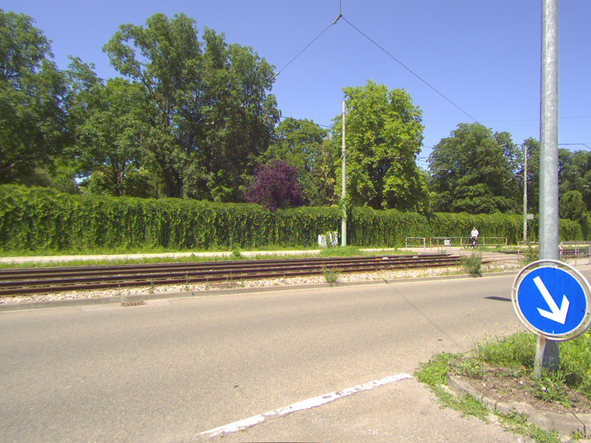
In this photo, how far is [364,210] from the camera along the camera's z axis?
1125 inches

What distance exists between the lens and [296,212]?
81.9ft

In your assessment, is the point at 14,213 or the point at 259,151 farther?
the point at 259,151

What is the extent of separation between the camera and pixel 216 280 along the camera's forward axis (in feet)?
33.9

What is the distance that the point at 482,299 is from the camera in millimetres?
7999

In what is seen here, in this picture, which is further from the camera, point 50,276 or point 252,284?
point 50,276

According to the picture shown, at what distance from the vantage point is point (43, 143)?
2687cm

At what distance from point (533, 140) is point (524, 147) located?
4.19 feet

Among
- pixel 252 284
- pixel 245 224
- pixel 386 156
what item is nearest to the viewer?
pixel 252 284

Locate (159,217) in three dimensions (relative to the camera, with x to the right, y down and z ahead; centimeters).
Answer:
(-758, -20, 1991)

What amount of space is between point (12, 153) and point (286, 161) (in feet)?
66.0

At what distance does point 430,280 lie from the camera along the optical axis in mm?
11053

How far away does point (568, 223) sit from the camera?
48.0 m

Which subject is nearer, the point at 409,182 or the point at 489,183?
the point at 409,182

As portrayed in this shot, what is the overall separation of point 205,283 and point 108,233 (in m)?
12.5

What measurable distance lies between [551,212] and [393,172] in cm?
3343

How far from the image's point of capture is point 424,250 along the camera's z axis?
24866mm

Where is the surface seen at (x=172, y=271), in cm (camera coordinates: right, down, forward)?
(-394, 154, 1148)

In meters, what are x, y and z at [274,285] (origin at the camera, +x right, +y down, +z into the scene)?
(-0.53, 1.58, 9.26)

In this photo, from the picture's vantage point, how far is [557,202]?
4983 cm

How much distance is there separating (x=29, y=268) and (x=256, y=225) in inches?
520

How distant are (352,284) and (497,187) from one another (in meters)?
43.3

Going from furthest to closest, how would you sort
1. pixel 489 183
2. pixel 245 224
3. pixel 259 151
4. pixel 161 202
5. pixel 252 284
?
pixel 489 183 > pixel 259 151 > pixel 245 224 > pixel 161 202 > pixel 252 284
